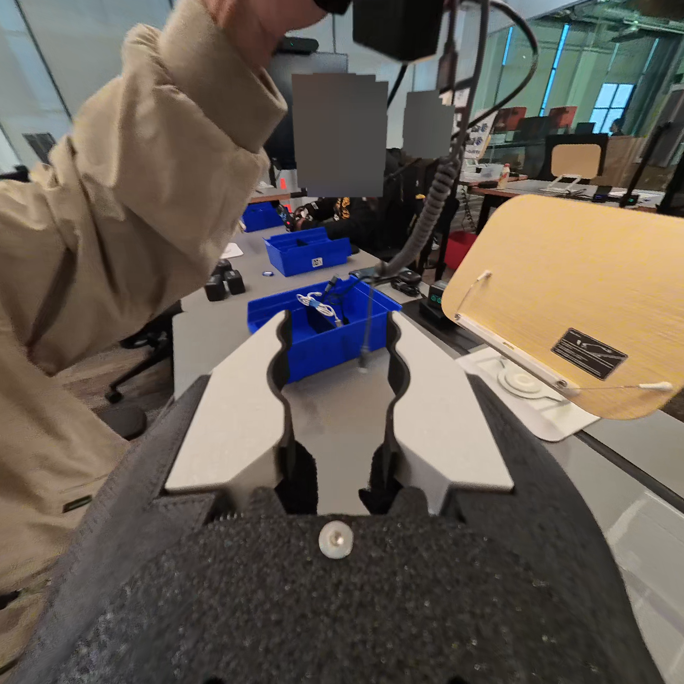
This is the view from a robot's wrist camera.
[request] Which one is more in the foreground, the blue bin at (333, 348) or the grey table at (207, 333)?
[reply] The blue bin.
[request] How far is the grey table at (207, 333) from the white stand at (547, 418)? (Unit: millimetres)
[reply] Approx. 764 mm.
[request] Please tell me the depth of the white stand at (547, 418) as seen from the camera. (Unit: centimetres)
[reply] Approx. 48.5 cm.
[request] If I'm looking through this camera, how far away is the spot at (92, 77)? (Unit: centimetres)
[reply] Approx. 353.3 cm.
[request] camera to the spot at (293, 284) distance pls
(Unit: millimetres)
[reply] Approx. 1003 mm.
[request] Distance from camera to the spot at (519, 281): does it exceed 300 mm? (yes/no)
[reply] Yes.
